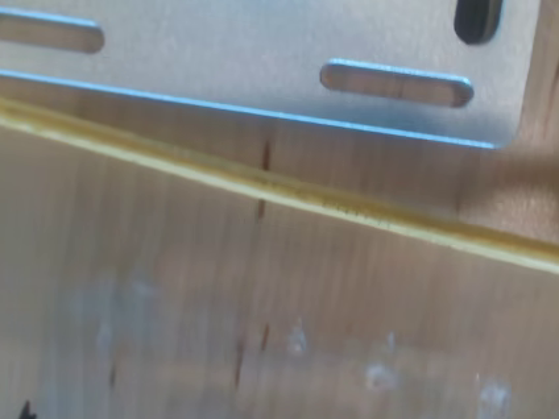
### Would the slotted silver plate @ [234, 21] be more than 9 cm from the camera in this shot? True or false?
true

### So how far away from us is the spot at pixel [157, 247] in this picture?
around 16.8 cm

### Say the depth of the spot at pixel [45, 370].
around 17.1 cm

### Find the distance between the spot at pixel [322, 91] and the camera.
around 16.3 cm

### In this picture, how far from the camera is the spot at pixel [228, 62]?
around 16.2 cm

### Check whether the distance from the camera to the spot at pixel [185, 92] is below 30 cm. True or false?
true

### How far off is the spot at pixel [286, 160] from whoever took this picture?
around 16.7 cm

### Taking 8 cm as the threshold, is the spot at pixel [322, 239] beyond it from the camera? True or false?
true

